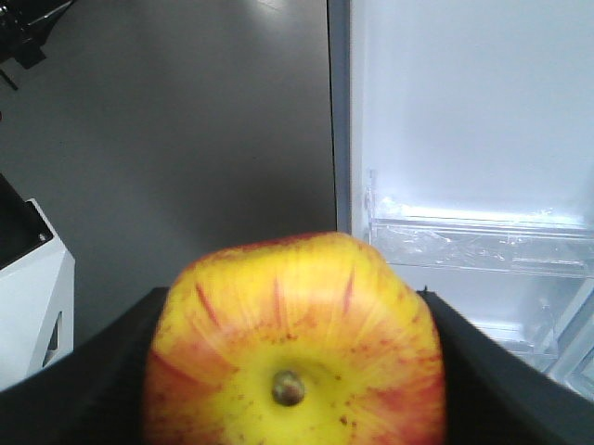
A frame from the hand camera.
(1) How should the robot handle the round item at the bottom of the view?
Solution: Grip it gently but firmly so it doesn't get bruised or slip.
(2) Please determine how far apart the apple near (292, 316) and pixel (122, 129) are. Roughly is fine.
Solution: roughly 2.13 m
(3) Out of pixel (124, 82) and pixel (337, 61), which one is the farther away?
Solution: pixel (124, 82)
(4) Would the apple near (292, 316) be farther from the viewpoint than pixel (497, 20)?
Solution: no
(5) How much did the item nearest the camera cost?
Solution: I can't tell its price from the photo.
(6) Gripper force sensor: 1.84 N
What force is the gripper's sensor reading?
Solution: 1.84 N
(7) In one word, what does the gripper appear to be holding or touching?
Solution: Fruit
